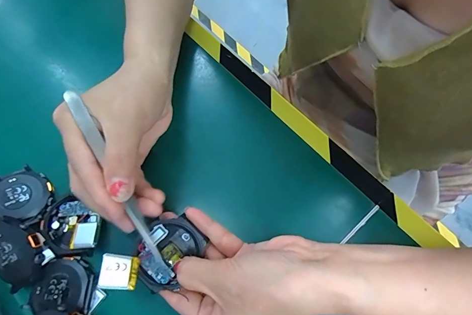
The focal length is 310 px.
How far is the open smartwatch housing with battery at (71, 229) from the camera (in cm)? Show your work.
Opposite edges: (70, 195), (70, 256)
Actual size parallel to the image plane: about 5.0 cm
Size in pixels = 256 - 195 = 61 px
Distance from the camera = focal length * actual size / size in pixels = 310 * 5.0 / 61 = 25.4 cm
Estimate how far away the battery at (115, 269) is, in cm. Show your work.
Opposite edges: (99, 271), (138, 271)
Actual size parallel to the image plane: about 2.5 cm
Size in pixels = 138 - 99 = 39 px
Distance from the camera = focal length * actual size / size in pixels = 310 * 2.5 / 39 = 19.9 cm
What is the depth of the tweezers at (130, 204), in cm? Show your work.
Opposite edges: (66, 91), (166, 267)
Actual size parallel to the image plane: about 13.7 cm
Size in pixels = sqrt((166 - 66)^2 + (267 - 91)^2) = 202 px
Distance from the camera = focal length * actual size / size in pixels = 310 * 13.7 / 202 = 21.0 cm
